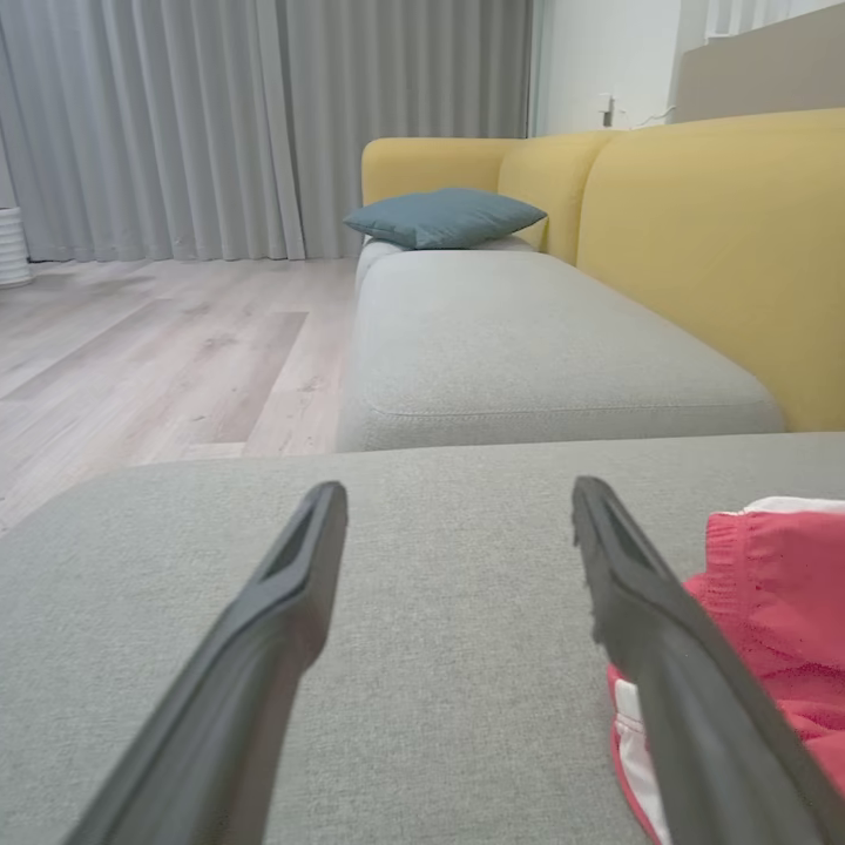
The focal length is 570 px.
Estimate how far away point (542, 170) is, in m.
1.909
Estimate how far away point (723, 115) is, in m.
1.432
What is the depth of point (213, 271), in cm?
318.3
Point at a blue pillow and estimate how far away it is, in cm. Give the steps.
Position in the image: (452, 218)
Edges: (344, 222), (546, 214)
Size in the image = √((546 − 344)² + (222 − 214)²) = 202 px
Actual size ≈ 65.3 cm
Depth = focal length × actual size / size in the image = 570 × 65.3 / 202 = 184.3 cm
